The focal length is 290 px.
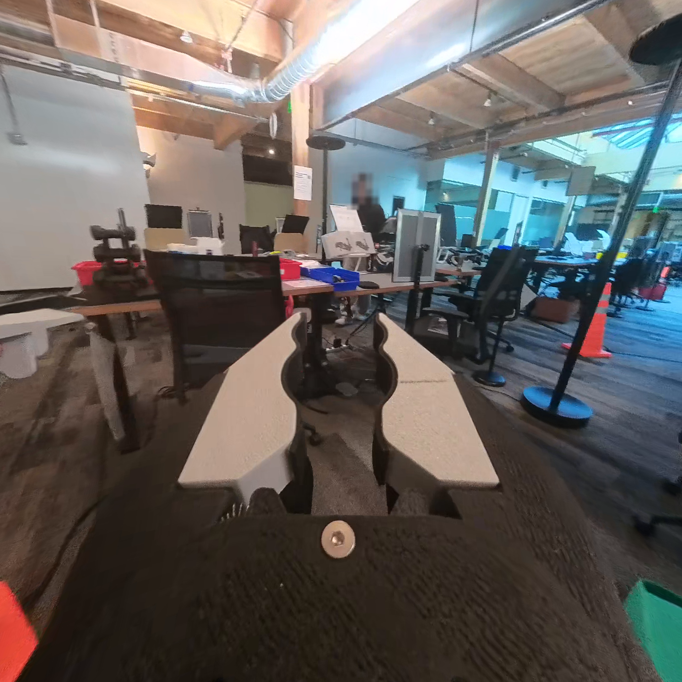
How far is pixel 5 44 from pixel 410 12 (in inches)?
164.52

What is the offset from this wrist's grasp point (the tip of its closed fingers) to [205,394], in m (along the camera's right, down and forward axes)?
(-0.040, 0.030, -0.067)

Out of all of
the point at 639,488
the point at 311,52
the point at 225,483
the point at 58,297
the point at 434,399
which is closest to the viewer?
the point at 225,483

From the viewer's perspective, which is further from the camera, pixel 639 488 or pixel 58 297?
pixel 639 488

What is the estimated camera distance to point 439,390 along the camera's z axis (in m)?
0.09

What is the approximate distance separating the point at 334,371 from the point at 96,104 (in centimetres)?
537.6

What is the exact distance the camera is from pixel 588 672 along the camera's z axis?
0.04 metres

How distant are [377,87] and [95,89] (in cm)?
415.0

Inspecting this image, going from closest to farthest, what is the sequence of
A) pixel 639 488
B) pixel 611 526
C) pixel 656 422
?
1. pixel 611 526
2. pixel 639 488
3. pixel 656 422

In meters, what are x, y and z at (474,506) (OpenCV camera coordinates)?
(0.027, 0.034, 0.059)

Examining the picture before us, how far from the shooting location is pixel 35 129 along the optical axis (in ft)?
12.88

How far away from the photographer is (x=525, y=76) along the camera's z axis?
448.2cm

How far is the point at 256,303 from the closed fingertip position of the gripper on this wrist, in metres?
0.96

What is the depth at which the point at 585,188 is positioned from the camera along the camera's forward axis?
371.3cm

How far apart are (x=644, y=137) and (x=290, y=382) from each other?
7726mm

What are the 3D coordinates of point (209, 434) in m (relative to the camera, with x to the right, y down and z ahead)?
(-0.034, 0.024, 0.074)

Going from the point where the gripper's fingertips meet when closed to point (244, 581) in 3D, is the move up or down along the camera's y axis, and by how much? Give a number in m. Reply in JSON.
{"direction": "down", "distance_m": 0.052}

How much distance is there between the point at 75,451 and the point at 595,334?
414.8cm

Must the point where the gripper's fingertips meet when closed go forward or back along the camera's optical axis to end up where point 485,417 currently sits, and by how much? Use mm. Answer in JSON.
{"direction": "back", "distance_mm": 75}

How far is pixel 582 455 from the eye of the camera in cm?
153.1

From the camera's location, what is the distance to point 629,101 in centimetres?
452.3

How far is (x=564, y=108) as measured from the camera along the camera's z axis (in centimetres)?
490.3

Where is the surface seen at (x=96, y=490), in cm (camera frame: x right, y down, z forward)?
(-106.2, 64.6, 124.0)

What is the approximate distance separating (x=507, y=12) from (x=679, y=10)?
126.27 inches

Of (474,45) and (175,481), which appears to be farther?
(474,45)

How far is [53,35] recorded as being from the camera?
2.75 meters

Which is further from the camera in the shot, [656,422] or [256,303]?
[656,422]
